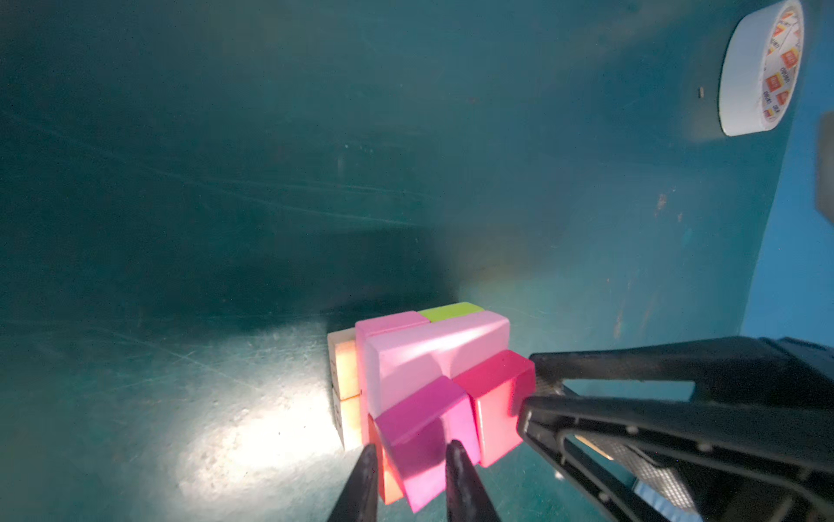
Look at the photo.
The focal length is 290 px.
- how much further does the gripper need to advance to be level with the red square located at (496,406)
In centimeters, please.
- 1.8 centimeters
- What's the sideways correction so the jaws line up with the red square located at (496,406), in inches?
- 1.3 inches to the right
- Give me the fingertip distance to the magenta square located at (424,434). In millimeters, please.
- 7 millimeters
